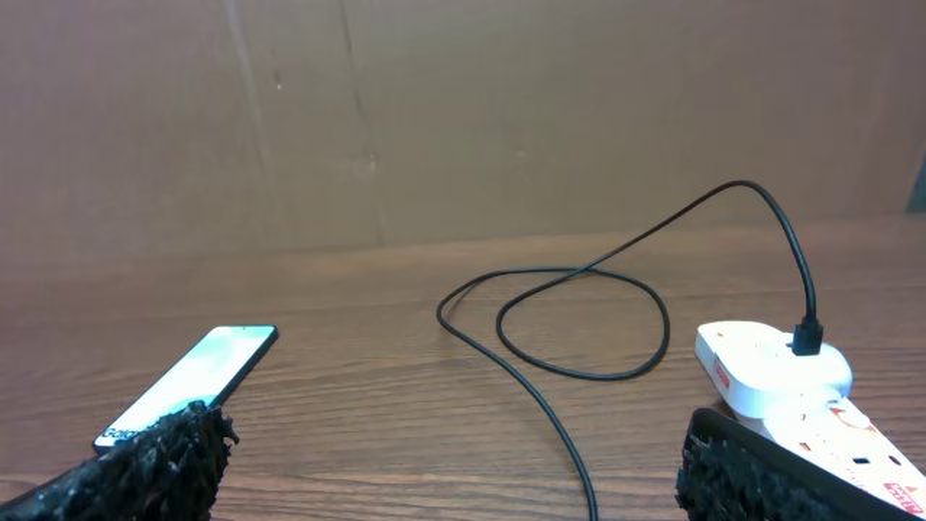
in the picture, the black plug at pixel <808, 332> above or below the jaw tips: above
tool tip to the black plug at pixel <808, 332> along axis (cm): 16.5
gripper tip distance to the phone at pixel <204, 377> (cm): 39.3
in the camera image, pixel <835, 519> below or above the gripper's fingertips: below
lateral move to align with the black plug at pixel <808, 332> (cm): right by 20.8
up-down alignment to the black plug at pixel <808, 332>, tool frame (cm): down by 8.4
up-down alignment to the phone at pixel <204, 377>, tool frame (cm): down by 19.4
